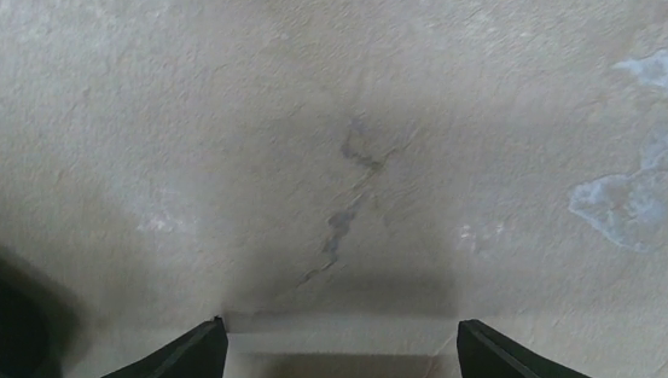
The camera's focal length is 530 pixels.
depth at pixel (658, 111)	13.9 cm
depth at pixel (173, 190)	14.3 cm
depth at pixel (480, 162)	14.3 cm
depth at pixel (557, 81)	13.6 cm
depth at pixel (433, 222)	14.8 cm
